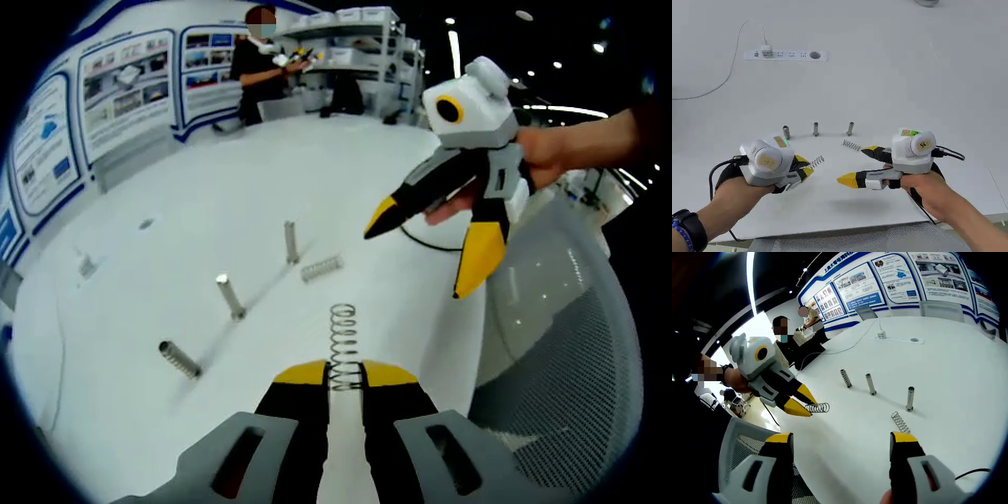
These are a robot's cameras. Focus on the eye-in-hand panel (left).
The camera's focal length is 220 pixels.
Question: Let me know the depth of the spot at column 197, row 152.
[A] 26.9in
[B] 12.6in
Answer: [A] 26.9in

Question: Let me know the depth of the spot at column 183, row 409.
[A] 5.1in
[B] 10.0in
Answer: [A] 5.1in

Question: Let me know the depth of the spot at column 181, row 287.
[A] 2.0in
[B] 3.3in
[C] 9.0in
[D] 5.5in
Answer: [C] 9.0in

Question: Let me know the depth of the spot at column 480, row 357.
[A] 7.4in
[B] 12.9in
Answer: [A] 7.4in

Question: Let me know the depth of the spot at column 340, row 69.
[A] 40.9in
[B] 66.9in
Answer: [B] 66.9in

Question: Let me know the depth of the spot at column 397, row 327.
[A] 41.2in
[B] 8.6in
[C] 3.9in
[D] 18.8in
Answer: [B] 8.6in

